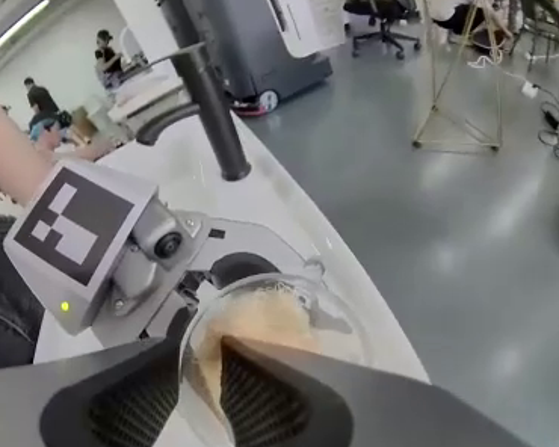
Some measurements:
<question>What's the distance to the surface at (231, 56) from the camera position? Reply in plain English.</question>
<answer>Approximately 117.7 cm.</answer>
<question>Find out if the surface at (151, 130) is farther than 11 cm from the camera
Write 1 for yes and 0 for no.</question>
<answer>1</answer>
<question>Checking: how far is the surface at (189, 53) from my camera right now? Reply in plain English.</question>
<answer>18.7 cm or so.</answer>
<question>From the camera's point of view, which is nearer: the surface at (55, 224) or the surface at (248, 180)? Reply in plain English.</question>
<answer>Should be the surface at (55, 224).</answer>
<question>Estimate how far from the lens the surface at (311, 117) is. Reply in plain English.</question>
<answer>Approximately 133.0 cm.</answer>
